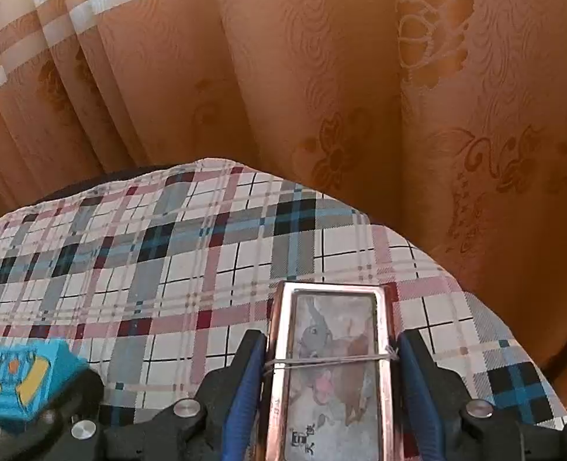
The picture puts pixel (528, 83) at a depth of 19 centimetres.
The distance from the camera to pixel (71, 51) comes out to 37 centimetres.
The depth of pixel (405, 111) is 24 centimetres.
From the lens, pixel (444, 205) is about 26 centimetres away.
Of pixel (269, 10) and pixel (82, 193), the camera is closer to pixel (269, 10).
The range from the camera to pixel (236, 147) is 39 centimetres.
